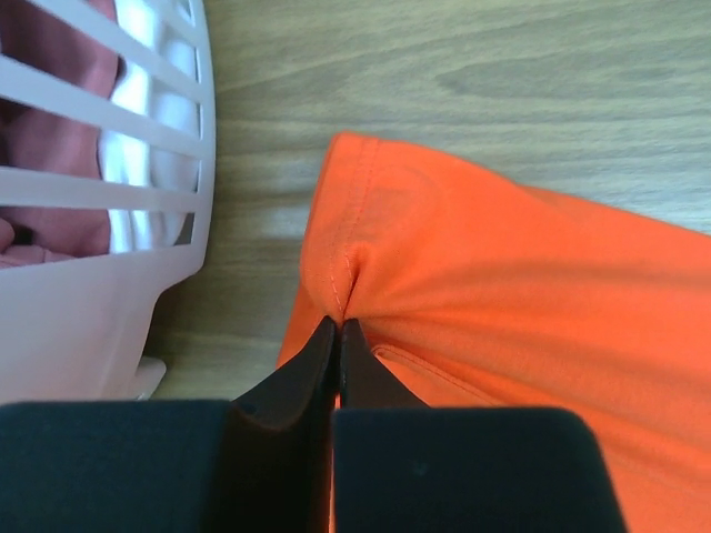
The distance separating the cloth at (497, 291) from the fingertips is 70 millimetres.
